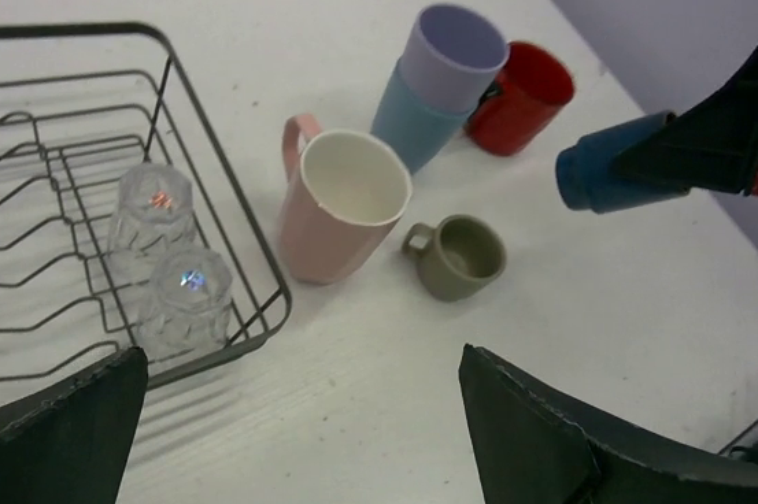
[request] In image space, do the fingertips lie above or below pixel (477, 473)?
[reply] The fingertips appear above pixel (477, 473) in the photo.
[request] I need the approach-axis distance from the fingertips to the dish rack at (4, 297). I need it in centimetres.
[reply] It's 17 cm.
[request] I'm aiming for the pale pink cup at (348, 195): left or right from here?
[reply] Looks like right.
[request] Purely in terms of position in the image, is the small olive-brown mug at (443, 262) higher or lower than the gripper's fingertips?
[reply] In the image, the small olive-brown mug at (443, 262) appears higher than the gripper's fingertips.
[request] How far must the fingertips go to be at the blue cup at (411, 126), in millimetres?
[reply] Around 359 mm to the blue cup at (411, 126).
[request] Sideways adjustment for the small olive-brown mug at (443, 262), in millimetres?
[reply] Looks like 105 mm to the right.
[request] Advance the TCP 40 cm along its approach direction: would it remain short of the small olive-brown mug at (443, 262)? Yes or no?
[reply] no
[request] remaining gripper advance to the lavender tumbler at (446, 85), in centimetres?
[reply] I'd say 31 cm.
